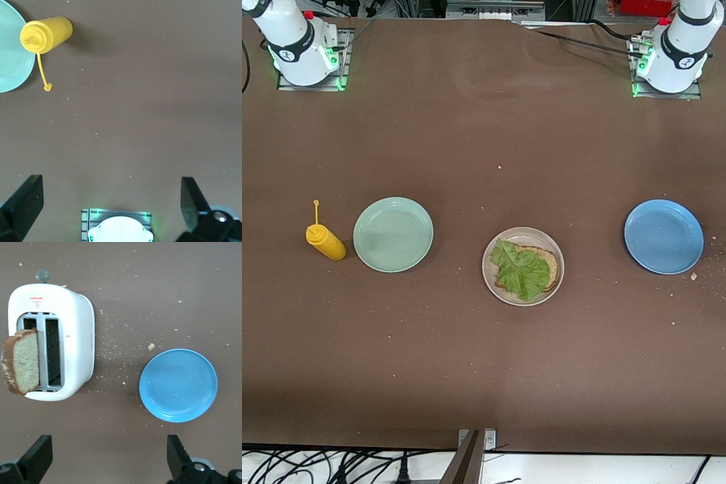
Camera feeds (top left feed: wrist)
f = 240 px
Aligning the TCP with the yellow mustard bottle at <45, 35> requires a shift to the left.
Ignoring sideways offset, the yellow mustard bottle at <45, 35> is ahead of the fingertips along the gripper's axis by 19.1 cm.
